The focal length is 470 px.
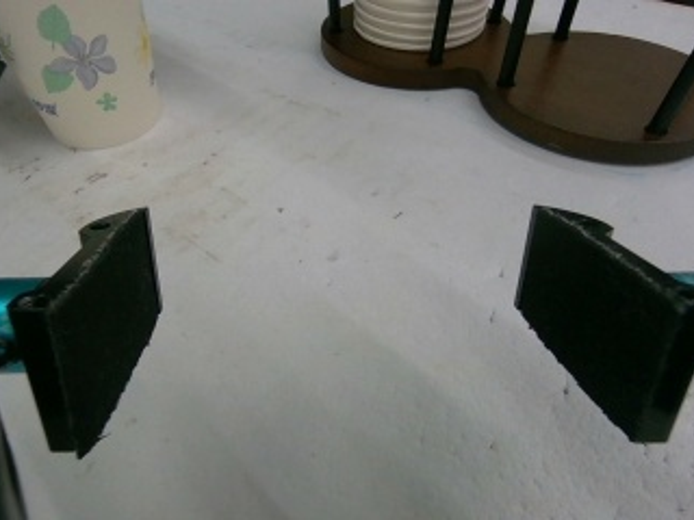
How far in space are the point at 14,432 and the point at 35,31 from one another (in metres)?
0.139

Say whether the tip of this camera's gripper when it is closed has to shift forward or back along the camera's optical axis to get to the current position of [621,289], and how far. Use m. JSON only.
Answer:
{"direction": "back", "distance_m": 0.032}

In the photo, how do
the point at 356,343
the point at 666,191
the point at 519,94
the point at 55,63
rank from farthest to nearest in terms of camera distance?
the point at 519,94, the point at 666,191, the point at 55,63, the point at 356,343

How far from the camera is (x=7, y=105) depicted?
0.757ft

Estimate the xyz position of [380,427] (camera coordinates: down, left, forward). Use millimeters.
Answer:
(44, -8, 124)

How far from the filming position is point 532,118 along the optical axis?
0.207 m

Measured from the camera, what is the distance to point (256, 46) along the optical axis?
27.9cm

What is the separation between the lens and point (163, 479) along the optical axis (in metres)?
0.112

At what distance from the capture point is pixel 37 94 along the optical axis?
183 mm

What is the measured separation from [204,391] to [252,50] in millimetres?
218

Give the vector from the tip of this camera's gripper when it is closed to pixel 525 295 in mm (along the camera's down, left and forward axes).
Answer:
(2, -42, -3)

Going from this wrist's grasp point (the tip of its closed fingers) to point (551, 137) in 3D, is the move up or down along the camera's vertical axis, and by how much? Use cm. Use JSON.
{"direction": "up", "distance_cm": 5.8}

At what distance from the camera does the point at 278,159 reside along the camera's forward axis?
0.202 m

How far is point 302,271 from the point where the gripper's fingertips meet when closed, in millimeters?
48

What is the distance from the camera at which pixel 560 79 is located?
23.0 centimetres

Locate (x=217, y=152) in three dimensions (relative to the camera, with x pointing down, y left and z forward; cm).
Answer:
(-4.8, 5.7, 20.4)

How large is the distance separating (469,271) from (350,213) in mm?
48

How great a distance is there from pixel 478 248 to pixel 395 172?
50mm

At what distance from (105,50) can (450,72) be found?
0.158 metres

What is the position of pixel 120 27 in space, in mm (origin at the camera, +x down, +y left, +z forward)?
(-92, 90, 177)

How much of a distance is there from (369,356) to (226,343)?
43 millimetres

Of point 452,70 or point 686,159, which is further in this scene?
point 452,70

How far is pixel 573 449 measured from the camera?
0.402 feet

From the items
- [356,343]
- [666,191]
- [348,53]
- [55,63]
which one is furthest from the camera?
[348,53]

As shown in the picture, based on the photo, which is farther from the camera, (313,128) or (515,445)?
(313,128)

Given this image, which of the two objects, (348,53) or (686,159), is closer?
(686,159)

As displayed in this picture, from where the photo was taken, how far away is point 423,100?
236mm
